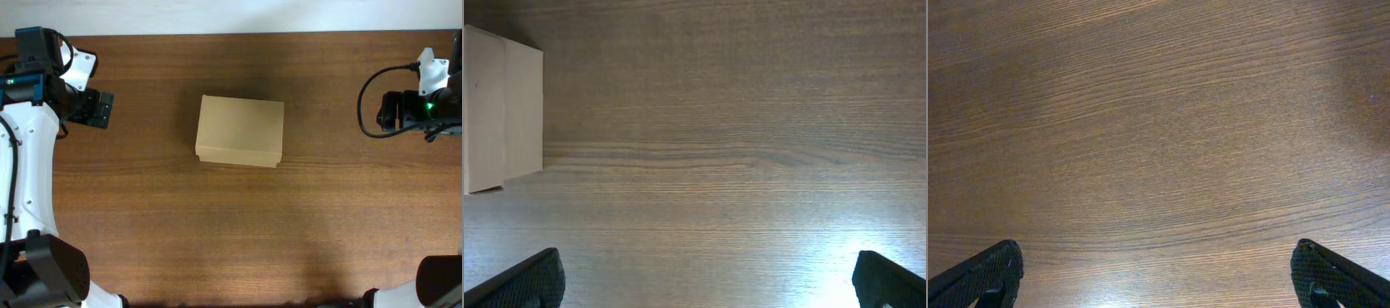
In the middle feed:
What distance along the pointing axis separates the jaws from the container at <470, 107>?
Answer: about 16.6 cm
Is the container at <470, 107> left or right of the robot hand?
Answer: left
